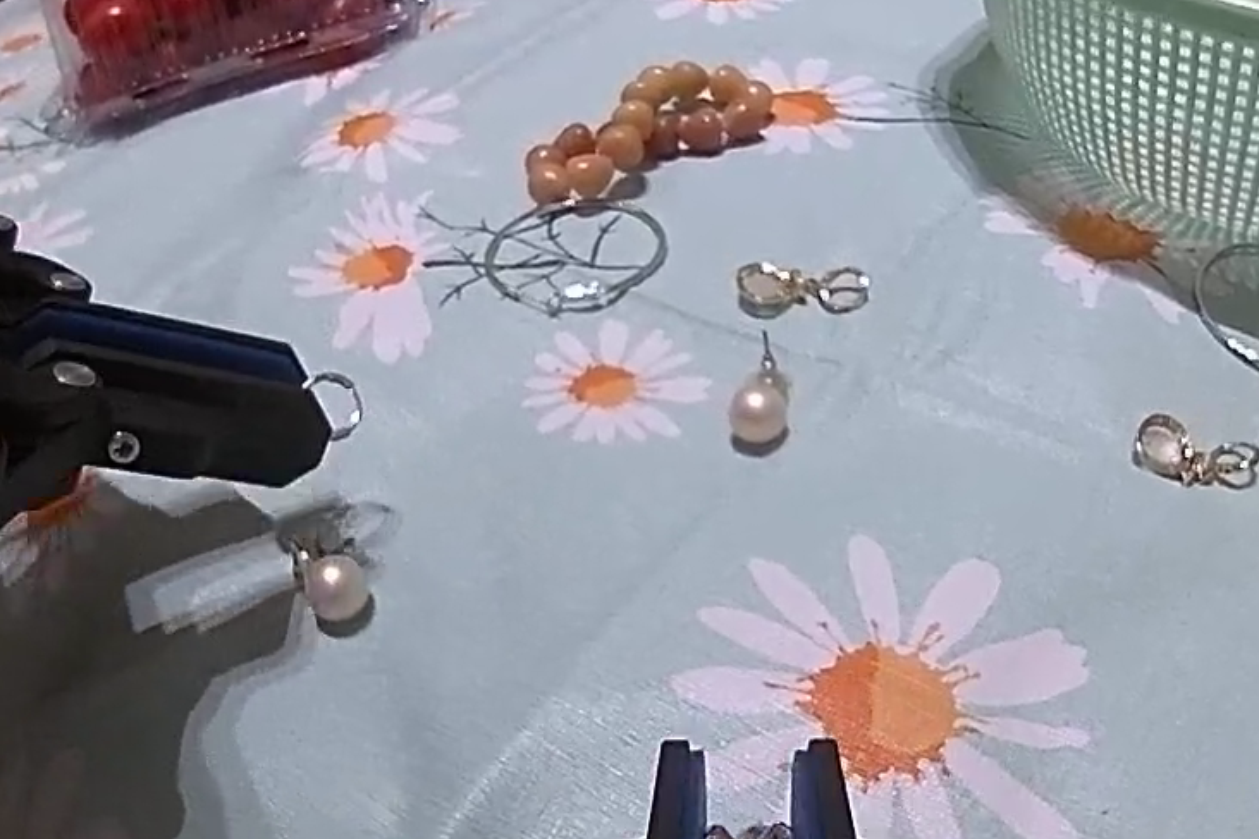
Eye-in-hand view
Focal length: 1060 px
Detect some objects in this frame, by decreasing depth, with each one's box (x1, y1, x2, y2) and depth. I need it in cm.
orange bead bracelet: [525, 62, 774, 206], 28.6 cm
silver clasp jewelry: [736, 261, 870, 318], 24.4 cm
pearl earring: [729, 334, 789, 452], 21.7 cm
pearl earring: [292, 543, 373, 629], 18.6 cm

